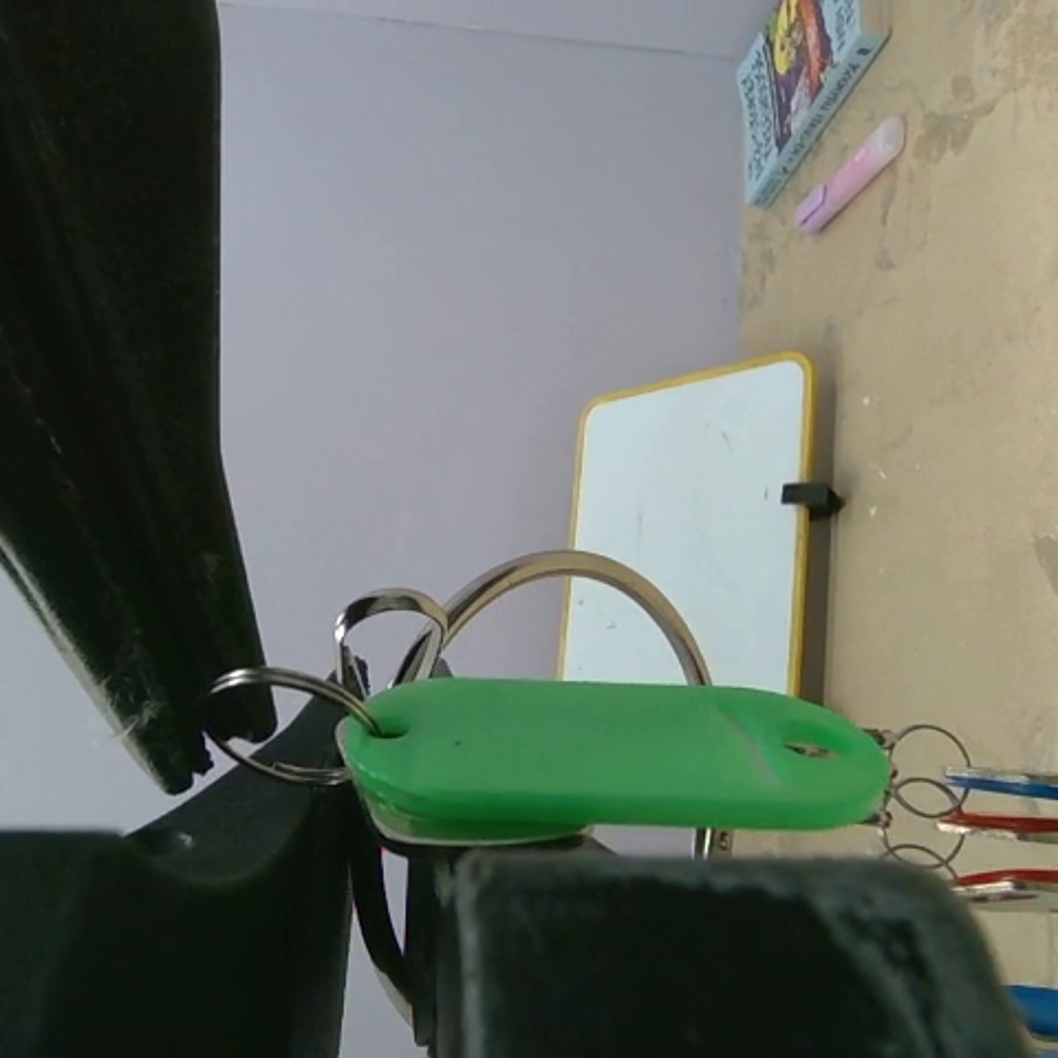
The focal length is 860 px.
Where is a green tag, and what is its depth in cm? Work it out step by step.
Position in the image: (472, 750)
Edge pixels: (342, 749), (886, 763)
Size in the image = √((886 - 342)² + (763 - 749)²) = 544 px
Physical size ≈ 5.2 cm
Distance = focal length × physical size / size in the image = 860 × 5.2 / 544 = 8.2 cm
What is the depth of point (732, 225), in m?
0.81
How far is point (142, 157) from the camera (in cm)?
7.6
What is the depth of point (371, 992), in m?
0.65
